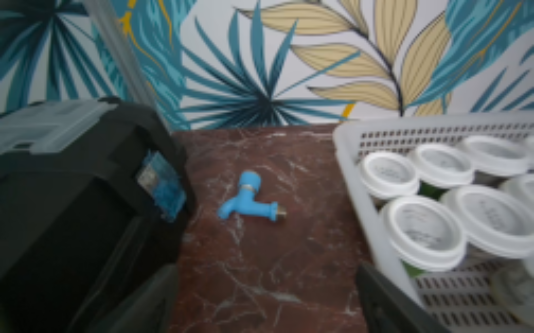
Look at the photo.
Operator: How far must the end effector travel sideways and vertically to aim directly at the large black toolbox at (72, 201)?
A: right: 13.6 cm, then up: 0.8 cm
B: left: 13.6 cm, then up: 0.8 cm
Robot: B
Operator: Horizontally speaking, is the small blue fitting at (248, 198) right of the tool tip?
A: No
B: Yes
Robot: A
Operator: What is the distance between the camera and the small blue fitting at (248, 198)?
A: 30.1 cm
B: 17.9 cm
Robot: A
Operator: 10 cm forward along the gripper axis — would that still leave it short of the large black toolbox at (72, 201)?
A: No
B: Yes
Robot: A
